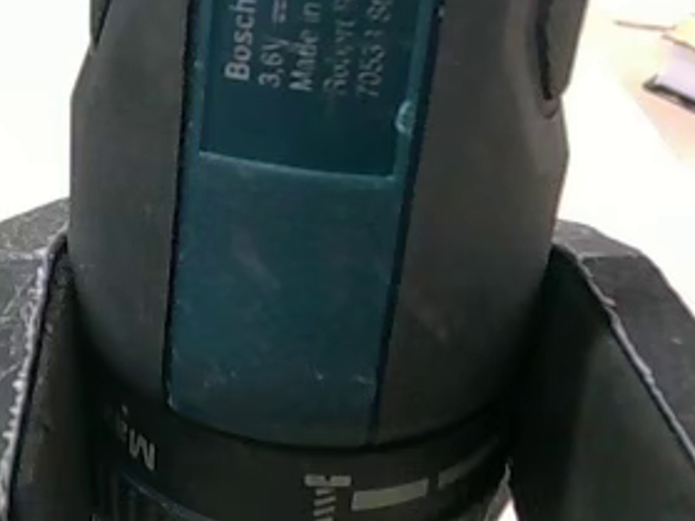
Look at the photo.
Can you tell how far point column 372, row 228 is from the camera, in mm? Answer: Around 64 mm
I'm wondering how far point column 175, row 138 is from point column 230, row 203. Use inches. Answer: Around 0.2 in
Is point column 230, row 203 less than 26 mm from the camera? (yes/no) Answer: No
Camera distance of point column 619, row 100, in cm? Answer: Around 52.5 cm
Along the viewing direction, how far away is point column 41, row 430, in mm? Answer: Around 62 mm
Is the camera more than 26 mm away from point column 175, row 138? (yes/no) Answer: Yes
